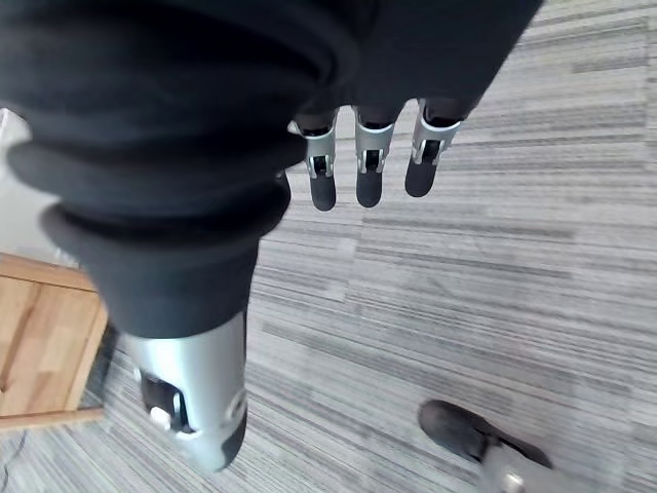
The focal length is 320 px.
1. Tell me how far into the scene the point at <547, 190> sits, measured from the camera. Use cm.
The camera is separated from the point at <547, 190> by 51.0 cm.
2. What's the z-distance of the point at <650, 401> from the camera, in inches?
Along the camera's viewing axis, the point at <650, 401> is 16.1 in out.
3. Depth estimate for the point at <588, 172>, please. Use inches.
From the viewpoint of this photo, the point at <588, 172> is 19.3 in away.
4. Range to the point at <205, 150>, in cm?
From the viewpoint of this photo, the point at <205, 150> is 5.0 cm away.
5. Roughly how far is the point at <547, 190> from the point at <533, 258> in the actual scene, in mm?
From the point at <547, 190> to the point at <533, 258> it is 110 mm.
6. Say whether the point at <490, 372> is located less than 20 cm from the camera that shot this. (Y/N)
N
